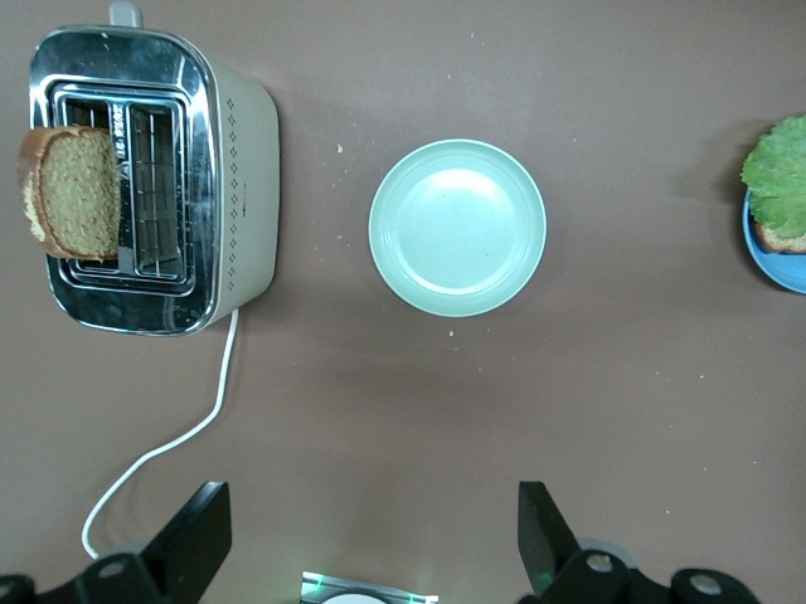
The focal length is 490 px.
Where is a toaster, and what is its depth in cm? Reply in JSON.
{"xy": [192, 125], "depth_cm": 38.3}
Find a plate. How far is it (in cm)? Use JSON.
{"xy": [457, 214], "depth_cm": 56.3}
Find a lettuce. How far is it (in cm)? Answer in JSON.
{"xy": [773, 173], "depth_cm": 49.4}
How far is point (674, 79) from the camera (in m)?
0.522
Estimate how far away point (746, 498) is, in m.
0.634
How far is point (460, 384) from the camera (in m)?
0.618
